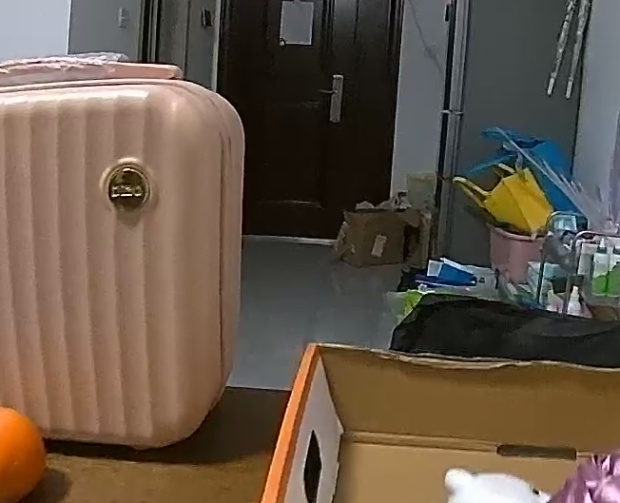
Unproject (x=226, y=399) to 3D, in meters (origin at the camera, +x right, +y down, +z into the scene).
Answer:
(-0.065, 0.113, 0.537)

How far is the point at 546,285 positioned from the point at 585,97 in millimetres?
985

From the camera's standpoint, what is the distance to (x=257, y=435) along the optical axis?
0.481m

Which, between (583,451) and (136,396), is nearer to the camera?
(136,396)

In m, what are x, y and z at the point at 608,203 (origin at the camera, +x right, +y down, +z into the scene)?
(1.017, -0.195, 2.313)

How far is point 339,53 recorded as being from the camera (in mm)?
4576

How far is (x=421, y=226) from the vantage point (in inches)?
162.58

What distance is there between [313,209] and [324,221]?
4.31 inches

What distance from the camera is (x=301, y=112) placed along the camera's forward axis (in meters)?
4.676

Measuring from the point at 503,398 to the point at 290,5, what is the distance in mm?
4439

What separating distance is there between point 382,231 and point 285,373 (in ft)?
5.758

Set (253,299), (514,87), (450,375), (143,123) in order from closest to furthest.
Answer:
1. (143,123)
2. (450,375)
3. (514,87)
4. (253,299)

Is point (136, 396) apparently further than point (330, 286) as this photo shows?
No

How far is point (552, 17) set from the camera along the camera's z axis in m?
2.742

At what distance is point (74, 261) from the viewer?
0.407m

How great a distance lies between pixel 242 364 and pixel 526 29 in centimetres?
177.9

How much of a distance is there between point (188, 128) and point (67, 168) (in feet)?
0.243

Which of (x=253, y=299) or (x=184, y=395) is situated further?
(x=253, y=299)

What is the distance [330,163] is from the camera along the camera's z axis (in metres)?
4.732

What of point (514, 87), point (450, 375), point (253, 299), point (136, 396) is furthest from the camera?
point (253, 299)

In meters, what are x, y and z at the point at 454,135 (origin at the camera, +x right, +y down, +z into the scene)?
(0.582, -0.491, 2.881)

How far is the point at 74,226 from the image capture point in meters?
0.403

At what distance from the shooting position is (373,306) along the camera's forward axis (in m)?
3.436
